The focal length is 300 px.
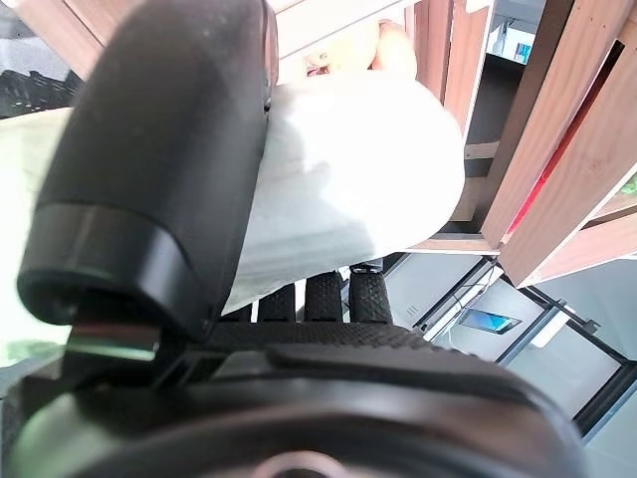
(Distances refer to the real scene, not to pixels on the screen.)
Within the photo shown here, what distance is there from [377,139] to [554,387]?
173.8 centimetres

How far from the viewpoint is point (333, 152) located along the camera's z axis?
8.4 cm

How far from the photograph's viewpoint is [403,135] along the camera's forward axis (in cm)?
8.7

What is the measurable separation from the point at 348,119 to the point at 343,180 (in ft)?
0.056

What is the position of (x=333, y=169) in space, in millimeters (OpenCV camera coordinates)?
(11, -19, 85)

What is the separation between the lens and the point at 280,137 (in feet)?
0.275

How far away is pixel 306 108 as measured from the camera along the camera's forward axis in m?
0.085

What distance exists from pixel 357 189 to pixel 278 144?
0.026m

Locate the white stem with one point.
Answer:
(348, 199)

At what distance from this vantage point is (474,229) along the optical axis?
1.769 feet

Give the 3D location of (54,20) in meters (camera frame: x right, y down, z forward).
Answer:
(-0.189, -0.170, 0.230)

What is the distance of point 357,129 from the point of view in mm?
85

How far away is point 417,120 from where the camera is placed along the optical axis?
8.8 cm

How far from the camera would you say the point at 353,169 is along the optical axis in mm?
86
